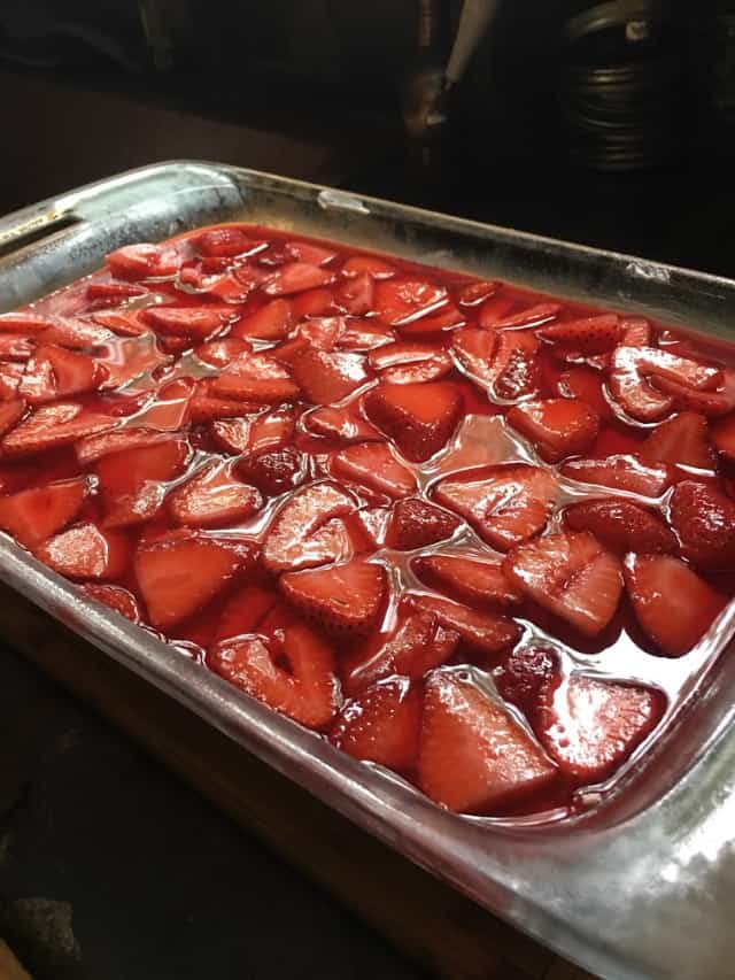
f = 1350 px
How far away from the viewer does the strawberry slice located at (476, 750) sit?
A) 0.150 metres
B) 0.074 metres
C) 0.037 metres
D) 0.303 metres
D

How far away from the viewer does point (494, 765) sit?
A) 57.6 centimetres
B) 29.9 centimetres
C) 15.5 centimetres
B

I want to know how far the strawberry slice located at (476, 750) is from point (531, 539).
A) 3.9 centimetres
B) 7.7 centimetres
B

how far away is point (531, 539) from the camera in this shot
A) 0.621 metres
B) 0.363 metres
B

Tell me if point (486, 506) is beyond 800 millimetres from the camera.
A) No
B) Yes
A

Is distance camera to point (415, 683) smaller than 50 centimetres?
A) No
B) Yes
B

